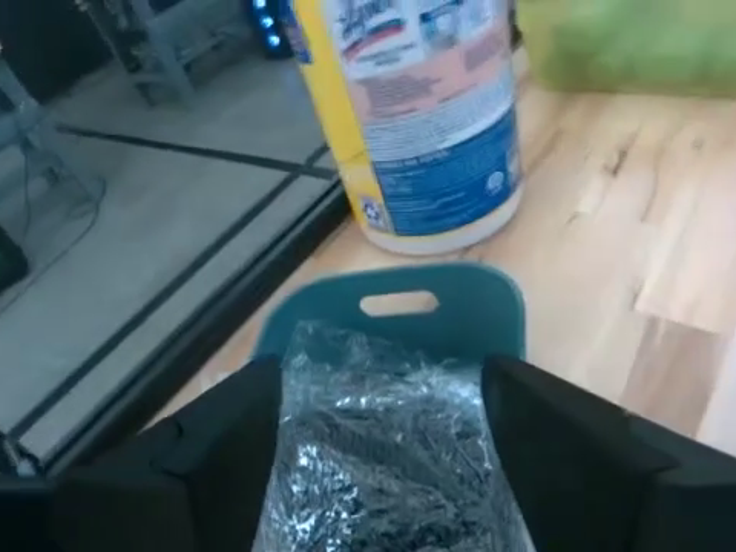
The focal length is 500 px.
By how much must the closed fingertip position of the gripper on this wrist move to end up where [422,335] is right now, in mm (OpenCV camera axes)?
(19, 6, 110)

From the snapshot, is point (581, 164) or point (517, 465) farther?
point (581, 164)

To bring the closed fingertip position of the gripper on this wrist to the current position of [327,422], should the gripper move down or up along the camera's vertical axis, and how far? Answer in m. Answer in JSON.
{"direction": "down", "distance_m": 0.028}

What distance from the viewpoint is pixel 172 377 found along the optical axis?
0.899ft

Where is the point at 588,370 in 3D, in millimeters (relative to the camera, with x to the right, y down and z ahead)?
(95, 41, 219)

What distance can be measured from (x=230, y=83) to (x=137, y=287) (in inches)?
78.81

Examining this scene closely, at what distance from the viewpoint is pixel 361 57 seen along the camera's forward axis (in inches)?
8.63

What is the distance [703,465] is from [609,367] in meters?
0.169

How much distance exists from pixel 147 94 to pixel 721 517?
4.259m

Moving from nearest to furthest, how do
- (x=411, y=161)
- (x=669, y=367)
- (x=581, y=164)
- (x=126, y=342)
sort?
(x=669, y=367)
(x=411, y=161)
(x=581, y=164)
(x=126, y=342)

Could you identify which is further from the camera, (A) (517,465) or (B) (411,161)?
(B) (411,161)

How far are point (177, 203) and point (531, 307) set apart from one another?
236.0cm

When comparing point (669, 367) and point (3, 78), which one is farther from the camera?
point (3, 78)

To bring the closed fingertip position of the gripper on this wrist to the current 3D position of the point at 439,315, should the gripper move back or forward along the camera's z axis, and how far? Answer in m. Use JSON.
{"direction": "forward", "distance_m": 0.103}

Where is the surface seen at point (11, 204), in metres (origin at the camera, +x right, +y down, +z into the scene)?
(-2.213, -0.443, 2.948)

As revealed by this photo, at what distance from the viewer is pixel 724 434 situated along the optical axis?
18.6 centimetres

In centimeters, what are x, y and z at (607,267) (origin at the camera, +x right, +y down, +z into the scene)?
(12.1, -0.4, 25.7)

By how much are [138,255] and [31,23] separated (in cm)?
240.9

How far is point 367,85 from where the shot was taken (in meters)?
0.227

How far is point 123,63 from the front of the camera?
10.941 ft

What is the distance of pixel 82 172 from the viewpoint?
273.5 centimetres

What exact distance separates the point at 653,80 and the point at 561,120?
0.205ft

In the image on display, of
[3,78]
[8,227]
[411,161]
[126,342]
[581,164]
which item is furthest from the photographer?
[8,227]

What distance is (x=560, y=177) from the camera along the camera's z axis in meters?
0.320

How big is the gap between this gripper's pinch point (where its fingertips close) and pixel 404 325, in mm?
112

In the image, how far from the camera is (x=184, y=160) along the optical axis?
268.9 centimetres

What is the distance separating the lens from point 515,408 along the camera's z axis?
91mm
